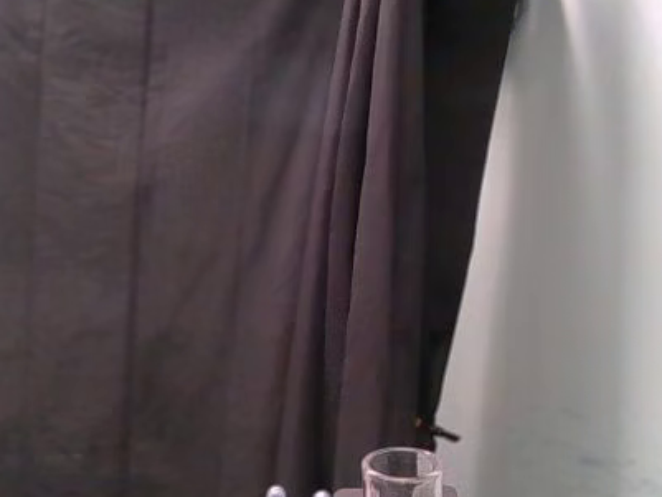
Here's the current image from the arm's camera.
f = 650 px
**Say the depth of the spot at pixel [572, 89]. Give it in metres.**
1.17 meters

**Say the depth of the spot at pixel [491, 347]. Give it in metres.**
1.35 meters

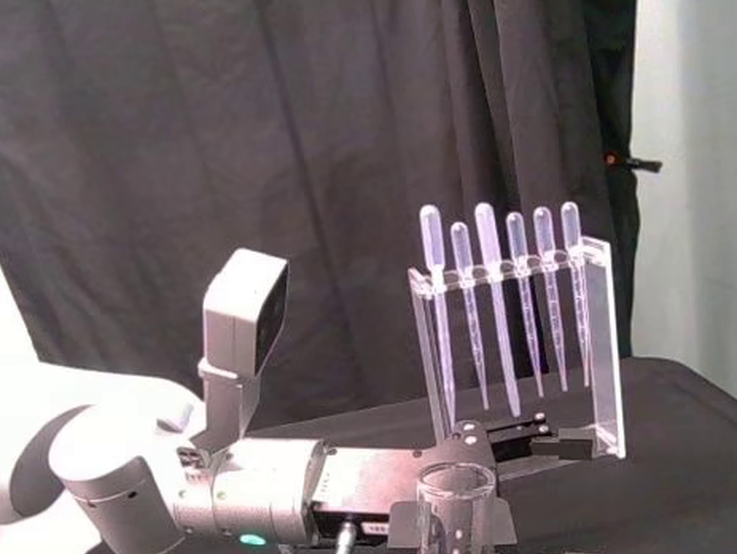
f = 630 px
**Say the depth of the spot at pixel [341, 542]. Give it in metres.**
0.32 meters

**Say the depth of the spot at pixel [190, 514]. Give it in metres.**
0.34 meters

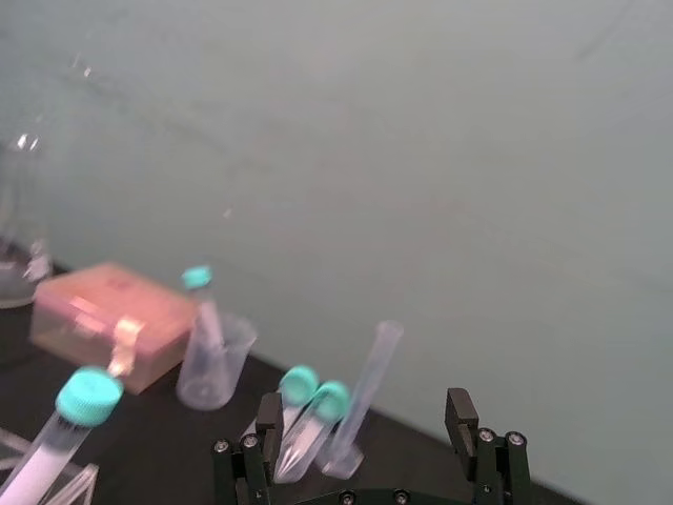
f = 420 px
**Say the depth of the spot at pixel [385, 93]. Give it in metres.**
0.61 meters

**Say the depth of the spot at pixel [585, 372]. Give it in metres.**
0.64 meters

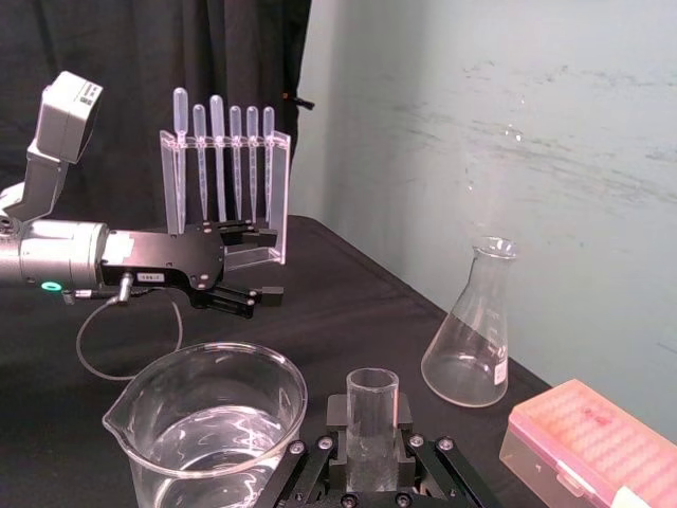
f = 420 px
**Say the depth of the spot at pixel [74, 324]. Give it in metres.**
0.47 meters

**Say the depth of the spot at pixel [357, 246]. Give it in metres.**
1.28 meters

